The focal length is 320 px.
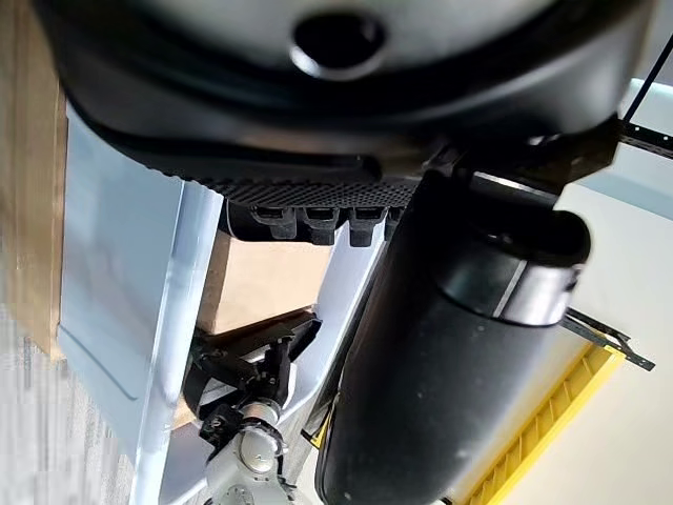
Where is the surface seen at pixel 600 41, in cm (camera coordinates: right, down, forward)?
(3.0, -2.7, 3.8)

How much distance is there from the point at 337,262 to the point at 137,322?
0.376 meters

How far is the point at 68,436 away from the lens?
0.744m

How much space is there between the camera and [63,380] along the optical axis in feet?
2.211

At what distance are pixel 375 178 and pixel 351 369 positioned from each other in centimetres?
4.8

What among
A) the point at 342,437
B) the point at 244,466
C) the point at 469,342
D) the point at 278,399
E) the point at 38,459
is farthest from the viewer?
the point at 38,459

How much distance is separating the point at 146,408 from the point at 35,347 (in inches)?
17.61

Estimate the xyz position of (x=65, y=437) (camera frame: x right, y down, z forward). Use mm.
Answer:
(-667, 402, 737)

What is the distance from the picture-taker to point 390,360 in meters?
0.069

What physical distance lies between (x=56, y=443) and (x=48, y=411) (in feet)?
0.365

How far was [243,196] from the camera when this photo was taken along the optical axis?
8.8 cm

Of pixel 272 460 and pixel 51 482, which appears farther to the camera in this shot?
pixel 51 482

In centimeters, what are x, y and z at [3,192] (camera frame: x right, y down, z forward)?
(-50.8, -10.7, 45.8)

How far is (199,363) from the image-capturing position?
16.67 inches

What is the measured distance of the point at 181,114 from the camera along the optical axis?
5.3cm

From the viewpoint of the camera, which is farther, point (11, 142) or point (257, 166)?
point (11, 142)

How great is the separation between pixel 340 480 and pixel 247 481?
0.868ft

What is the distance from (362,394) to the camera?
7.8cm

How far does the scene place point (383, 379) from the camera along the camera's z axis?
0.234ft

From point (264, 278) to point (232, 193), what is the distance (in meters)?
0.410

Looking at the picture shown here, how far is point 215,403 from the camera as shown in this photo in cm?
42.3

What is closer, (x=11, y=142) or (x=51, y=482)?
(x=11, y=142)

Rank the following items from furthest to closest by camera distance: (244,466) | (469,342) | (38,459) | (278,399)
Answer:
(38,459)
(278,399)
(244,466)
(469,342)
